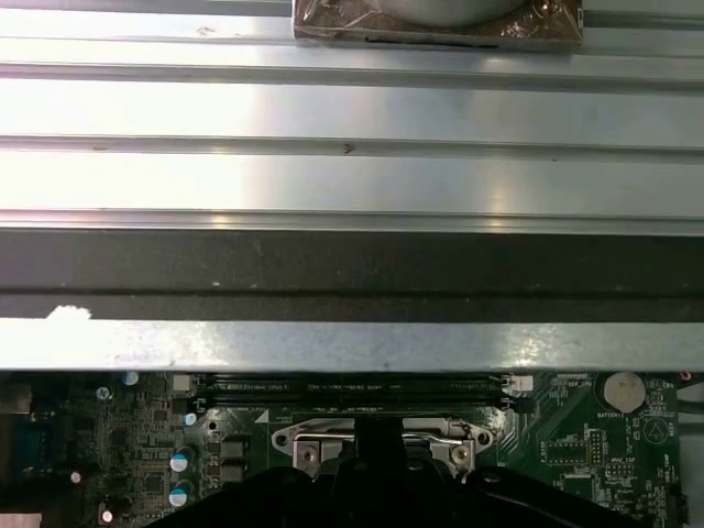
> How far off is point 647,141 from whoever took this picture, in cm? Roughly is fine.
25
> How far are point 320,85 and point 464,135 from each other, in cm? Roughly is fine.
9
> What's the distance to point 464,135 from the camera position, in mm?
243
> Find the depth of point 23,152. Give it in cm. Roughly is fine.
23
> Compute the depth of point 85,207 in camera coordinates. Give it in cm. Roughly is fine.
23
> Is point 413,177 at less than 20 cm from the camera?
Nope.
